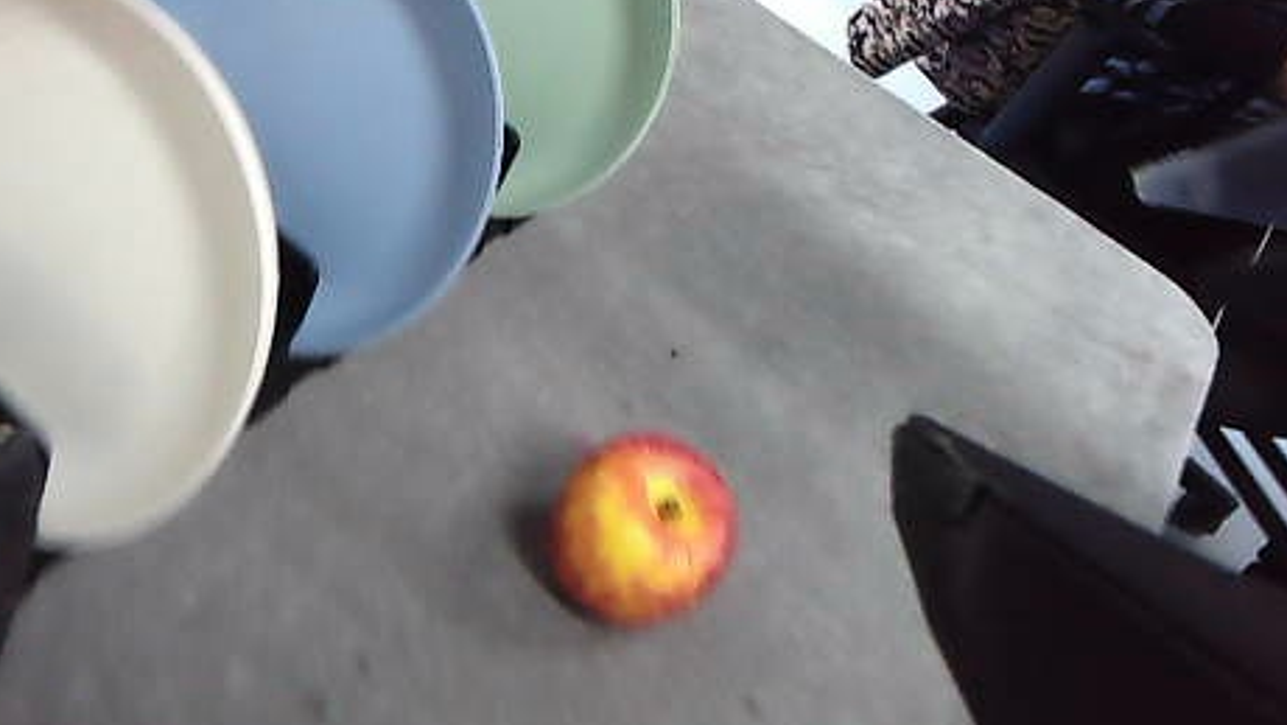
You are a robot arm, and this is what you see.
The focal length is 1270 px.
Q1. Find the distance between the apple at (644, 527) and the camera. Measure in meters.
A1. 0.502m

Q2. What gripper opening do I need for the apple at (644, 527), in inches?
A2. 2.8in

